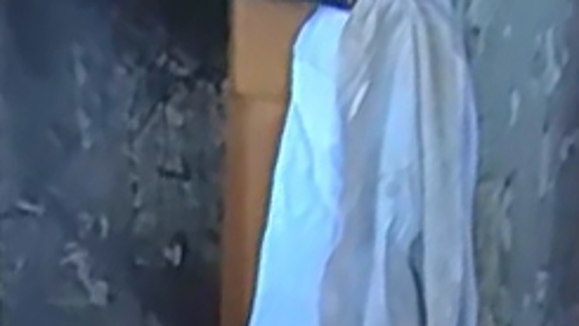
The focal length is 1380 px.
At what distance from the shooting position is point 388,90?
0.944 metres

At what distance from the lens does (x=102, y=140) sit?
3.301 ft

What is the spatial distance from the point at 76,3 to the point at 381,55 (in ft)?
0.711

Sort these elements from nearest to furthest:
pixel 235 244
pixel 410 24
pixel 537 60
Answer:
pixel 410 24
pixel 235 244
pixel 537 60

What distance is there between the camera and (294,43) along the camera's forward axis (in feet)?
3.215

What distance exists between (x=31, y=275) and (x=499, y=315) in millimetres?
547

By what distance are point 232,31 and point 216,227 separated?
15.6cm

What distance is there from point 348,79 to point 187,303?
21.8 centimetres

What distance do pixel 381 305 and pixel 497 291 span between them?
392mm

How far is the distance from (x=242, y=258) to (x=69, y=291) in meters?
0.132

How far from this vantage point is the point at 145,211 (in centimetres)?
102.7

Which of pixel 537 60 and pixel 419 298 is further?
pixel 537 60

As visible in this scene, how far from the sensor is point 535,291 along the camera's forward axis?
1.427 meters

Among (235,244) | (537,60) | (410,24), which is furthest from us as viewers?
(537,60)

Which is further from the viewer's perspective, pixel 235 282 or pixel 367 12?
pixel 235 282

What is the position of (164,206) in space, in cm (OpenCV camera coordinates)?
(-9.3, 3.3, 103.0)

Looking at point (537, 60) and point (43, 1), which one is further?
point (537, 60)

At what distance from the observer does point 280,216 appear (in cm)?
104.1

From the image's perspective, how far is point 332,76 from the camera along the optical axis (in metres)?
0.956

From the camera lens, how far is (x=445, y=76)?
0.928m

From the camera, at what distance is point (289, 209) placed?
103.1 centimetres

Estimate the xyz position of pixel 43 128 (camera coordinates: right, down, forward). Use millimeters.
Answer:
(-178, -25, 1003)

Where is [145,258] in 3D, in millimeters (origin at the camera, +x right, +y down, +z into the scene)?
(-108, 72, 1036)
